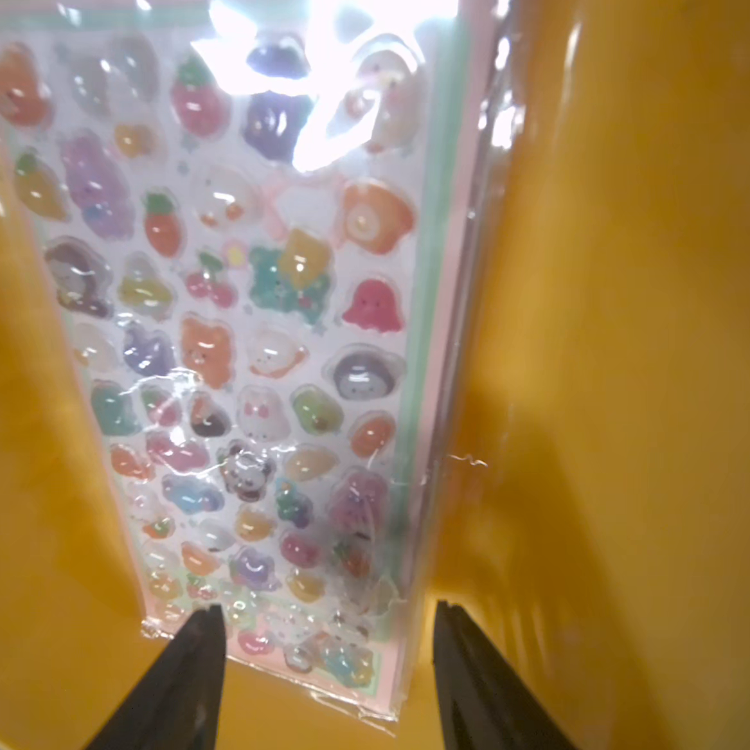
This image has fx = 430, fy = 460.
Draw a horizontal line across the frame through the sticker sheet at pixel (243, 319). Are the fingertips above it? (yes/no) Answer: no
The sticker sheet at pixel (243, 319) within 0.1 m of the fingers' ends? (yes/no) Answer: yes
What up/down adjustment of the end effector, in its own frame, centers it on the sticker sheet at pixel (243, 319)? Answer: up by 0.058 m
